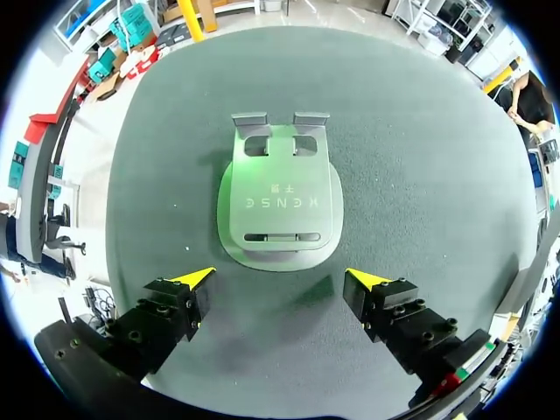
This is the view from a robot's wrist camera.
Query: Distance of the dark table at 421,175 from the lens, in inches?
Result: I'd estimate 5.0 in.
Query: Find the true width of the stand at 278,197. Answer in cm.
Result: That'd be about 8.4 cm.
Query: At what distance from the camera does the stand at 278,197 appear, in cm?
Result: Close to 10.3 cm.
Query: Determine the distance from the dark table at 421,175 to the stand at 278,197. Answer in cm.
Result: Roughly 12.7 cm.
